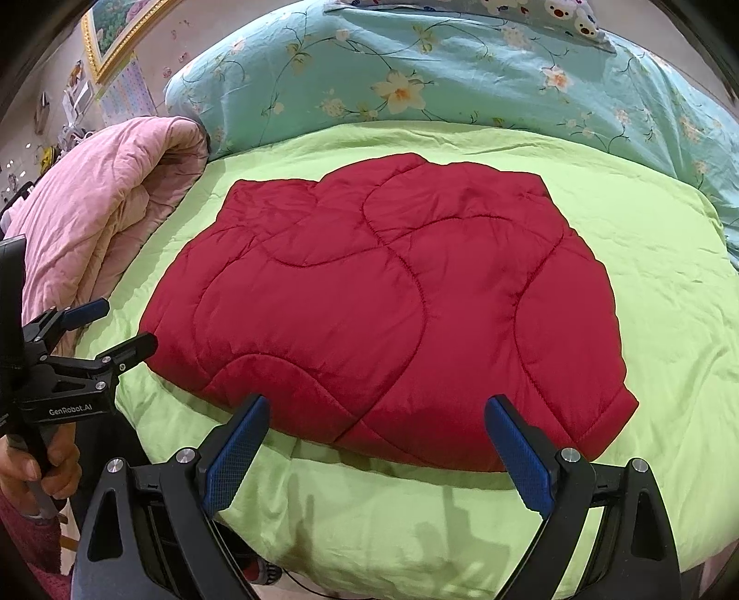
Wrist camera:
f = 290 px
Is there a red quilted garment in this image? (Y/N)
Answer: Y.
